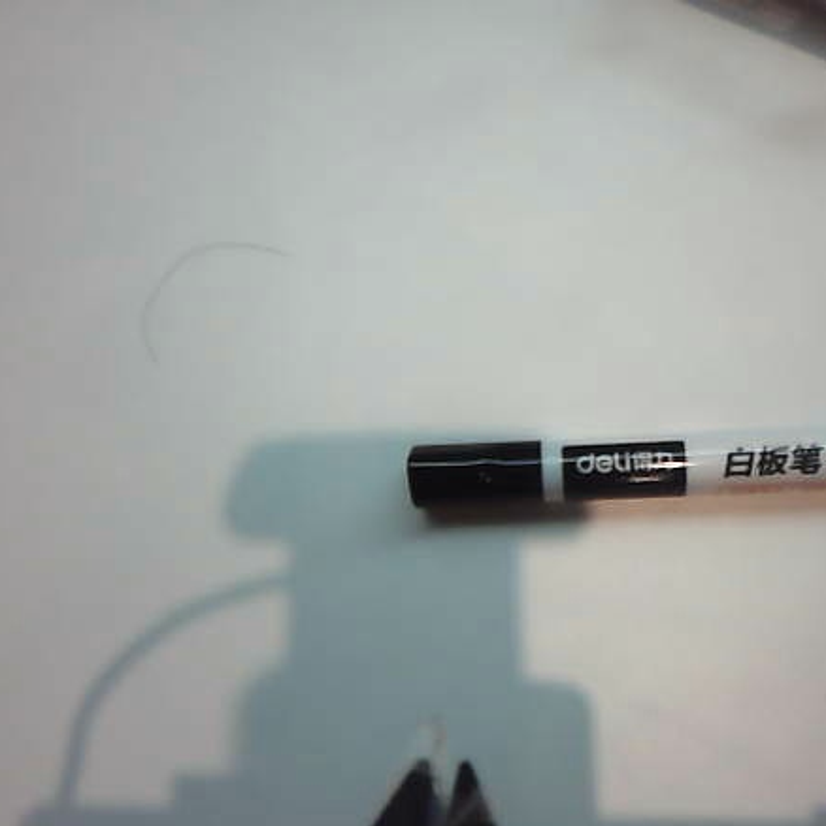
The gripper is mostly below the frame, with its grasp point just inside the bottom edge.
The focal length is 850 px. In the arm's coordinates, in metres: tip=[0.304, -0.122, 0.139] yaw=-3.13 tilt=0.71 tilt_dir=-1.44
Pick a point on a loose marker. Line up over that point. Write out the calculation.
Loose marker: pixel (728, 466)
Going straight down, the gripper lands at: (528, 706)
Offset right in the image ≈ 0.045 m
Offset up in the image ≈ 0.054 m
Image right, in the arm's axes = (cos(yaw), sin(yaw)) = (cos(-3.13), sin(-3.13)) = (-1.000, -0.012)
Image up, in the arm's axes = (-sin(yaw), cos(yaw)) = (0.012, -1.000)
Move = offset right × image right + offset up × image up = 0.045 × (-1.000, -0.012) + 0.054 × (0.012, -1.000) = (-0.044, -0.055) m
New position = tip + move = (0.304, -0.122) + (-0.044, -0.055) = (0.260, -0.177) m
Length of the move = √((-0.044)² + (-0.055)²) = 0.070 m
Lined up to begin with (within 0.02 m)? 0.070 ≥ 0.02, so no
